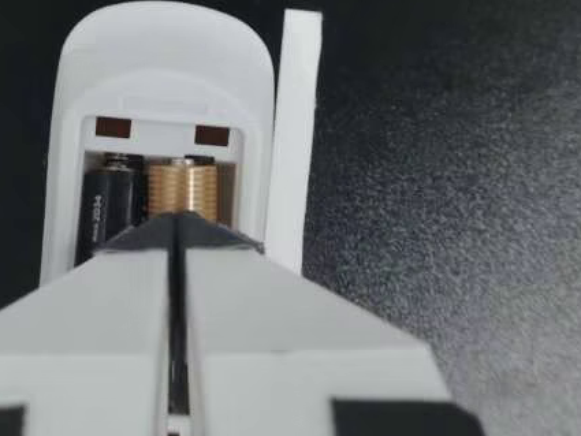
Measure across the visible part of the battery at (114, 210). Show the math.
True size ≈ 1.2 cm
Edges: (81, 207), (140, 213)
Size in pixels = √((140 − 81)² + (213 − 207)²) = 59 px
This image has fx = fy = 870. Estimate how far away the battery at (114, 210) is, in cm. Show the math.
Distance = focal length × true size / size in pixels = 870 × 1.2 / 59 = 17.7 cm
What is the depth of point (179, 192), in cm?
16.9
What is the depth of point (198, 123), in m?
0.180
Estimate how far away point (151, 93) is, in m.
0.180
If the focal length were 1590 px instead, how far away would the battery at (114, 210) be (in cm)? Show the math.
Distance = focal length × true size / size in pixels = 1590 × 1.2 / 59 = 32.3 cm
